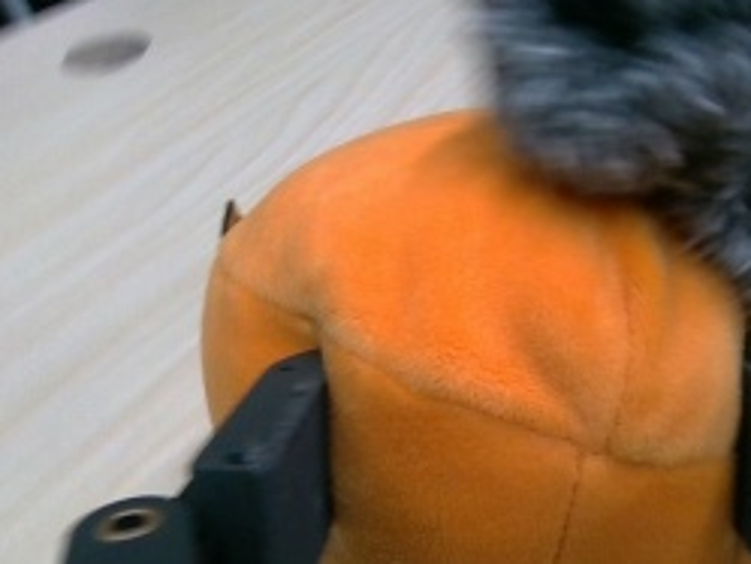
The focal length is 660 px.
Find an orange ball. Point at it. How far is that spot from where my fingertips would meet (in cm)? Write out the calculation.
Where the fingertips would meet: at (526, 393), depth: about 11.4 cm
Orange ball: at (496, 426), depth: about 7.6 cm
Forward = object depth - fingertip depth = 7.6 - 11.4 = -3.8 cm
Right of the fingertips: about -0.7 cm
Down from the fingertips: about 0.1 cm
Total distance = sqrt(forward^2 + right^2 + down^2) = sqrt((-3.8)^2 + (-0.7)^2 + 0.1^2) = 3.9 cm
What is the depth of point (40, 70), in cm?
38.2
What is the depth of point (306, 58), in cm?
37.7
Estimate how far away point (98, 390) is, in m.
0.22
